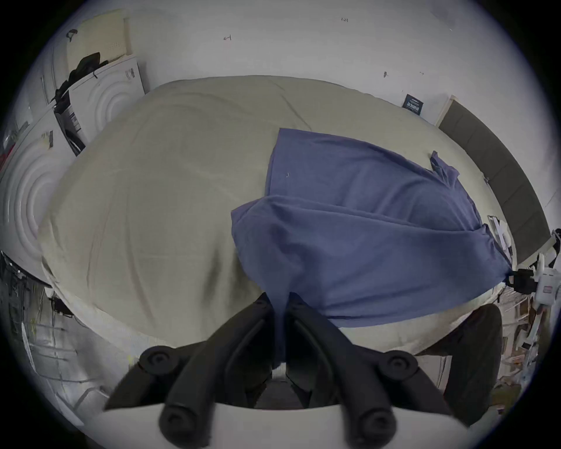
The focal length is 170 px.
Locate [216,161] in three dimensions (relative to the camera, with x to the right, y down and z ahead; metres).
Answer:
(-0.102, -0.101, 0.237)

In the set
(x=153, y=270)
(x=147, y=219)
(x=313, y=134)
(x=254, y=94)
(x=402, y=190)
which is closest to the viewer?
(x=153, y=270)

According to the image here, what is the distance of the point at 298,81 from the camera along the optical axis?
2.010ft

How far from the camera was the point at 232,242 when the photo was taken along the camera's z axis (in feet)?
0.584

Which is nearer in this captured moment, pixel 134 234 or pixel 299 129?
pixel 134 234

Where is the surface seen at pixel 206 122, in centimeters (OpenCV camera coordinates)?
(-16.8, -23.2, 30.1)

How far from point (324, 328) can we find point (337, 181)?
0.207m

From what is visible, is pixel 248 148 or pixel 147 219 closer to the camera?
pixel 147 219

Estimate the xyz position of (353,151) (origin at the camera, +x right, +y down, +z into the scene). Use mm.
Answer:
(134, -136, 268)

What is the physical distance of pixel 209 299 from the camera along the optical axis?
5.80 inches

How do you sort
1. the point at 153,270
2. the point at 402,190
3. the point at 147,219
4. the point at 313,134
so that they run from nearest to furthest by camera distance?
the point at 153,270 → the point at 147,219 → the point at 402,190 → the point at 313,134

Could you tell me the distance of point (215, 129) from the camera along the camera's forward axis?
0.938 ft

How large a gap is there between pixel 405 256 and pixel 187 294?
0.261m

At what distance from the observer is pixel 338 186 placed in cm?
22.3

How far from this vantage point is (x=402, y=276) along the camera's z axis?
159mm

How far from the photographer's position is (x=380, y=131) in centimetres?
36.7

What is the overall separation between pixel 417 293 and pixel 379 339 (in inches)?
2.89

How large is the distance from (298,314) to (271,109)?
17.03 inches

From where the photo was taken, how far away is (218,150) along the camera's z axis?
0.250 m

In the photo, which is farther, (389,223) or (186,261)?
(389,223)

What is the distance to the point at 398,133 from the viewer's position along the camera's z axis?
395 mm

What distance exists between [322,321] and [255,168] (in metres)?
0.215

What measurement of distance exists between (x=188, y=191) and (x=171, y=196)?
1.10 inches
